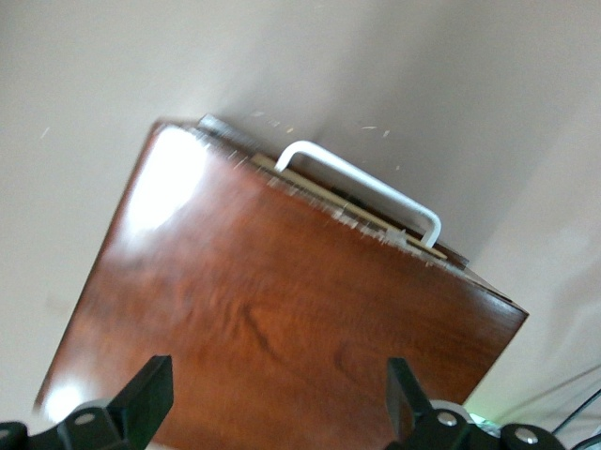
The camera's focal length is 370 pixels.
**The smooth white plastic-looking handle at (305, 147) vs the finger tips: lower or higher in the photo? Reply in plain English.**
The smooth white plastic-looking handle at (305, 147) is higher in the photo.

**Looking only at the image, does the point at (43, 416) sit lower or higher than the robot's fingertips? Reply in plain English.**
In the image, the point at (43, 416) appears lower than the robot's fingertips.

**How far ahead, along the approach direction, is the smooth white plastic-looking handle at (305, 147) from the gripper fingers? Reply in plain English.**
The along-axis distance from the fingertips to the smooth white plastic-looking handle at (305, 147) works out to 15.9 cm.

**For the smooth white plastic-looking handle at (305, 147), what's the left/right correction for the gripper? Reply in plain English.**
The sideways correction needed to align the end effector with the smooth white plastic-looking handle at (305, 147) is 1.2 cm to the right.

